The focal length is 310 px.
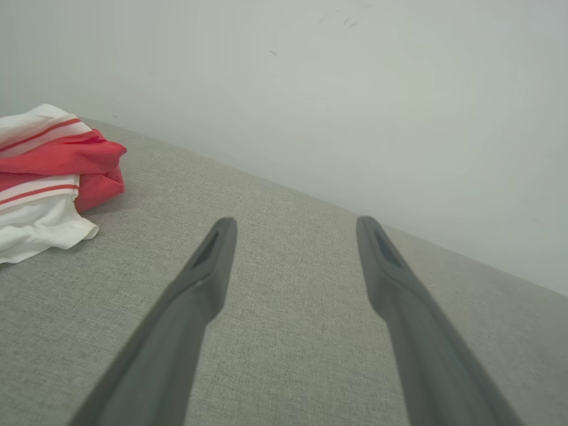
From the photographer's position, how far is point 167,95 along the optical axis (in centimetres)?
60.5

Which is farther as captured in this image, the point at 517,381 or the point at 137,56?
the point at 137,56

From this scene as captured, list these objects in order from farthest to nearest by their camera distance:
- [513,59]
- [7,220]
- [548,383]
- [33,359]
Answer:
[513,59], [548,383], [7,220], [33,359]

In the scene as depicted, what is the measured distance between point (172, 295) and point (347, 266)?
29.6cm

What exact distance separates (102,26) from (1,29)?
0.221 metres

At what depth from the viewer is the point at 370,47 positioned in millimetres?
510

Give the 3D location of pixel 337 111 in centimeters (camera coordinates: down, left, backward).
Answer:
(-19.5, -10.2, -57.2)

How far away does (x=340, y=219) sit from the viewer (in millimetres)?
446

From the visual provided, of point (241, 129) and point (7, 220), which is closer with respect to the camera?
point (7, 220)

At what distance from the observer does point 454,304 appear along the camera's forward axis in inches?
14.19

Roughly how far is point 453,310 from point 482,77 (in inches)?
16.61

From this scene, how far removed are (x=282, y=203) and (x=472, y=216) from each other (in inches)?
18.52

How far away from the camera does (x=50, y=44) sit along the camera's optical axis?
58.8 cm

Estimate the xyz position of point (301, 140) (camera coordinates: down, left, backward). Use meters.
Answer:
(-0.148, -0.034, -0.610)

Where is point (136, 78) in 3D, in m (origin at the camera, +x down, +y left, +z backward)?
(-0.262, 0.287, -0.597)

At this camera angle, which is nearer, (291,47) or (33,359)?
(33,359)

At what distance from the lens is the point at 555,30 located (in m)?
0.452

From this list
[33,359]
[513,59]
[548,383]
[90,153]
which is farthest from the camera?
[513,59]

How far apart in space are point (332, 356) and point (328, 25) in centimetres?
51.1

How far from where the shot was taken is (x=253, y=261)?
30.9cm

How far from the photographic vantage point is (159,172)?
1.293ft

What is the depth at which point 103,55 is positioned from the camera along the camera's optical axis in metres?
0.584
